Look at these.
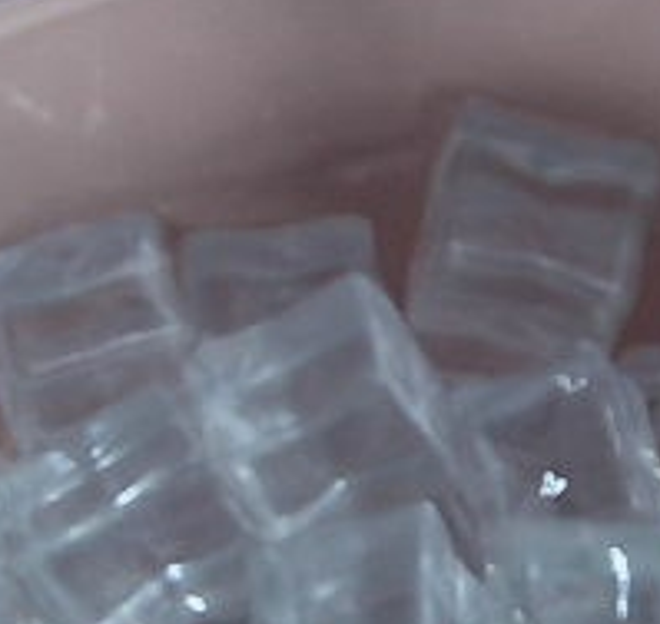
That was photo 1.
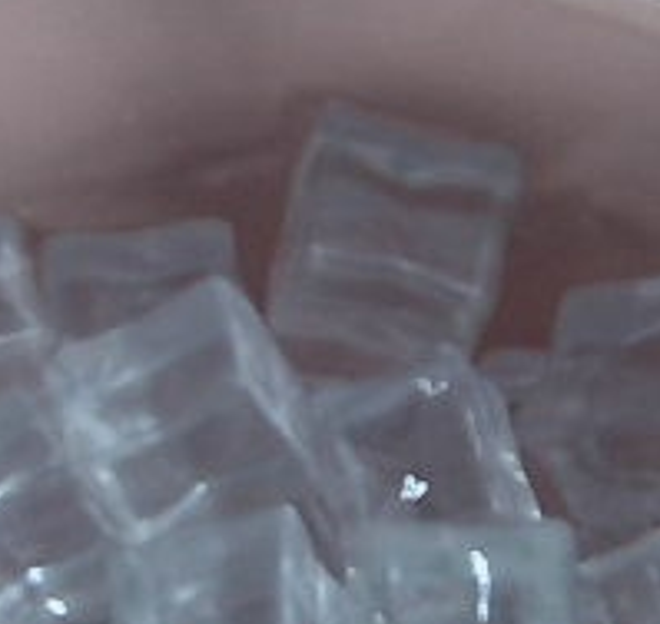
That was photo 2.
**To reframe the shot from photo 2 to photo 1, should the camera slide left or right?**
left

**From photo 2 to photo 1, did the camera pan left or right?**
left

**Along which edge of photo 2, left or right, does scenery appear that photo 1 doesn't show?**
right

